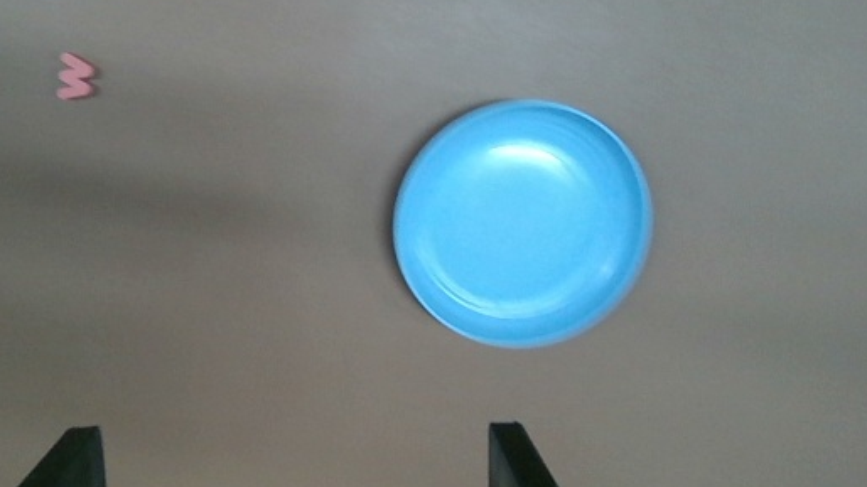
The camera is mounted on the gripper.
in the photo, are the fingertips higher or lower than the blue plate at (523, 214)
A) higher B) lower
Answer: B
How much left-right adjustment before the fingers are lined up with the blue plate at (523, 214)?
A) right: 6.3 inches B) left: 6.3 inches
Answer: A
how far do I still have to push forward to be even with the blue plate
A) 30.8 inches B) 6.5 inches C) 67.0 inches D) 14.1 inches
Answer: D
